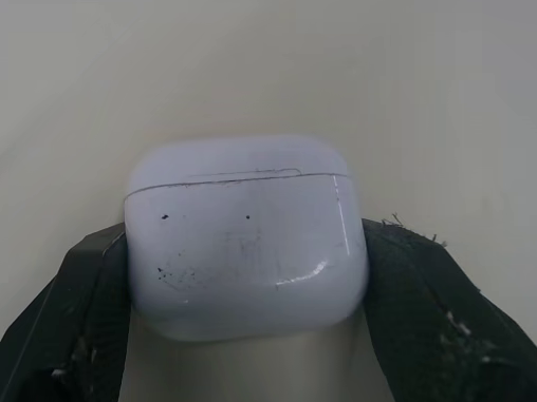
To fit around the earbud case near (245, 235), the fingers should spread 1.9 inches.
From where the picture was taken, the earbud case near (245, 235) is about 3.2 inches away.
